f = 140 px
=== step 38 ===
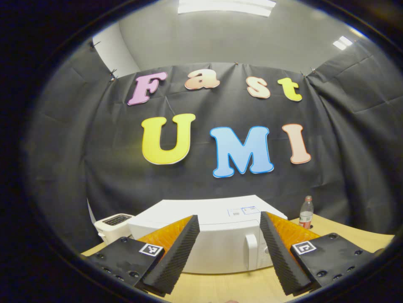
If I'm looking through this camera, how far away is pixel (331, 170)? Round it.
61 centimetres

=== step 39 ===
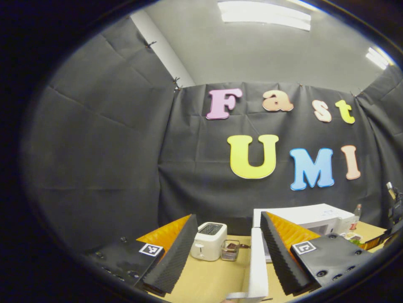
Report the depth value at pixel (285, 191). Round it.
69 centimetres

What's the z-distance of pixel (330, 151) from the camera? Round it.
64 centimetres

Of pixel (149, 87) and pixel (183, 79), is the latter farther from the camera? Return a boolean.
true

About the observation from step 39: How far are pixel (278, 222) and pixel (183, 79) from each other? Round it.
254 centimetres

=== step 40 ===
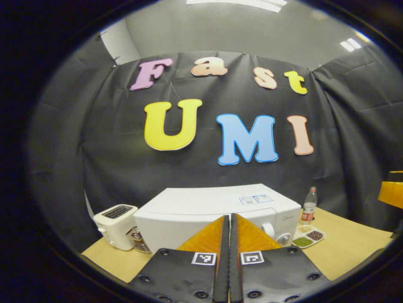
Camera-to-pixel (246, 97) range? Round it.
76 centimetres

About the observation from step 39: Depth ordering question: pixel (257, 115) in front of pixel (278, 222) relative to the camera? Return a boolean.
false

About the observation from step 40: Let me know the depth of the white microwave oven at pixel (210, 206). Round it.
33 centimetres

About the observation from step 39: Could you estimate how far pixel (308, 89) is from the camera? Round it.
85 centimetres

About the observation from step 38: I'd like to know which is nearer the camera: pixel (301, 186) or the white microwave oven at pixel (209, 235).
the white microwave oven at pixel (209, 235)

